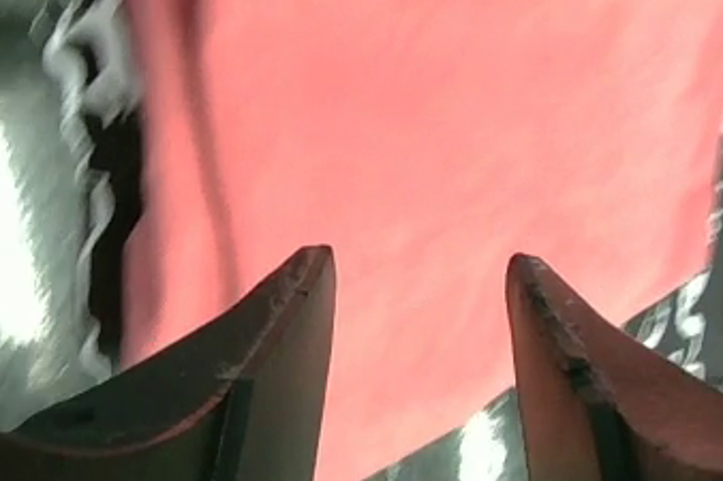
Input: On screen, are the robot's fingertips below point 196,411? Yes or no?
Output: no
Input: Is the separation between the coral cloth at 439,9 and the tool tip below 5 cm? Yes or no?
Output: no
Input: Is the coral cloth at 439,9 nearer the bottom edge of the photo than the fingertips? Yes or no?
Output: no
